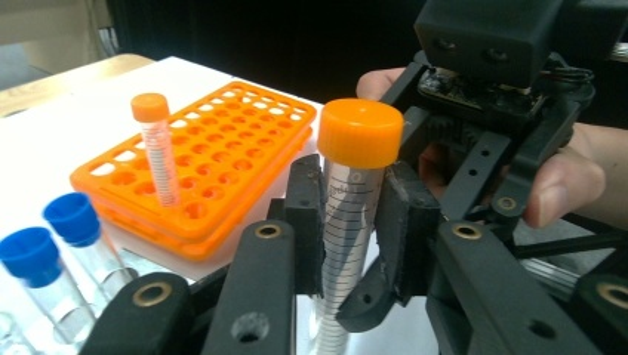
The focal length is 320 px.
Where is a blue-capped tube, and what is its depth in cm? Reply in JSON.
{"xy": [28, 250], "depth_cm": 11.2}
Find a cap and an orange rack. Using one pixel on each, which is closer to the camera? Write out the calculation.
Cap: at (360, 129), depth ≈ 7.9 cm
Orange rack: at (240, 130), depth ≈ 33.0 cm
Depths: 7.9 < 33.0
Closer to the camera: cap
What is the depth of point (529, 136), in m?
0.11
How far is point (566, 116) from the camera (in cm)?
11.2
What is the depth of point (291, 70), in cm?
116.3
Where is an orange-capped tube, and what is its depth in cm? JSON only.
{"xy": [148, 104], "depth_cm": 18.9}
